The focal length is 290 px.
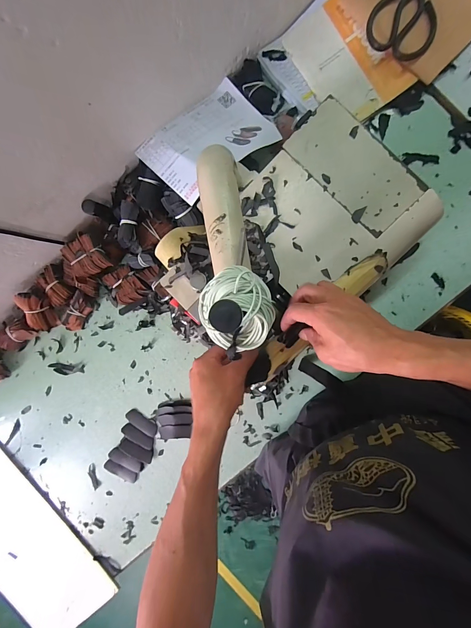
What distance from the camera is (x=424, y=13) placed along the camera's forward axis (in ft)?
1.502

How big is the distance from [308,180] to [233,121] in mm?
203

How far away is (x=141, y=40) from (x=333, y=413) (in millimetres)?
527

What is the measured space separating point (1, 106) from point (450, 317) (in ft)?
3.969

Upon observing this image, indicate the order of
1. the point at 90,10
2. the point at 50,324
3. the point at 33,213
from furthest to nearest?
the point at 50,324
the point at 33,213
the point at 90,10

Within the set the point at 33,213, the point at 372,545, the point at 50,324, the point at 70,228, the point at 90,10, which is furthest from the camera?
the point at 50,324

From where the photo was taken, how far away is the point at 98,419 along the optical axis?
0.597m

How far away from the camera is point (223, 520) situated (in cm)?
132.0

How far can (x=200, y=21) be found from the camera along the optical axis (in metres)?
0.382

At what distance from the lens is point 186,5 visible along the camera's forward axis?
35.1 centimetres

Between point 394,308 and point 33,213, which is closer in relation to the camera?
point 33,213

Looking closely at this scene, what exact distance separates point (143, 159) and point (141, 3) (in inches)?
7.52

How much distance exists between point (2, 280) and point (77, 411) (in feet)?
0.941

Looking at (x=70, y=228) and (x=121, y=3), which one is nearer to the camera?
(x=121, y=3)

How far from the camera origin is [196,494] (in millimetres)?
316

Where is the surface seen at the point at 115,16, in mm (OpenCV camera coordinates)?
(-127, -316, 312)

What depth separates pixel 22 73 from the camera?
0.962ft

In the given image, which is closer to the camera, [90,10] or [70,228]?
[90,10]

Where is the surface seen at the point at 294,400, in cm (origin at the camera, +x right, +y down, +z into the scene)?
(11.2, 16.3, 55.4)

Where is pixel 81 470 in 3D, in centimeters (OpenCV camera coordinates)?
(-31.7, 32.2, 60.4)

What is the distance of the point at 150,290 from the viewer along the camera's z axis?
0.560m

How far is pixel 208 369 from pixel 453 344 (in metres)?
0.252

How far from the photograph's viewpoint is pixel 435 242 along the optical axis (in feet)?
1.669
